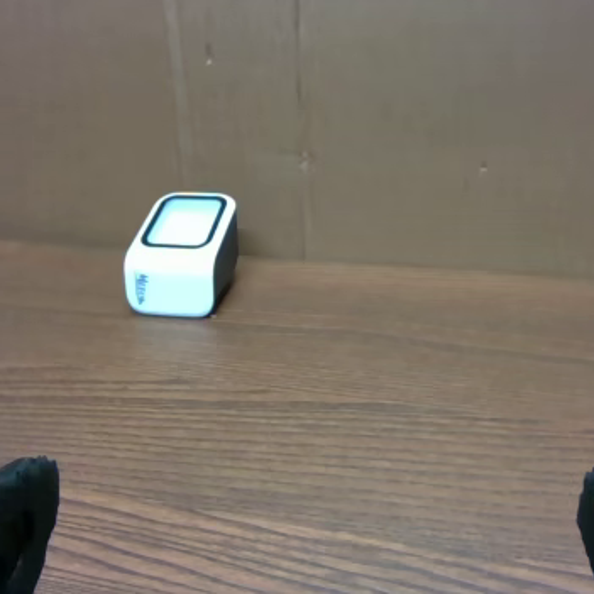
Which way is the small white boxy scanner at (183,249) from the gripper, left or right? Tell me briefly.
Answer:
Left for the small white boxy scanner at (183,249).
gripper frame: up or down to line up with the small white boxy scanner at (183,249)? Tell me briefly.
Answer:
It's down.
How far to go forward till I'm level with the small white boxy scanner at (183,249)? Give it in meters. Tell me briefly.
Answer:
The small white boxy scanner at (183,249): 0.415 metres.
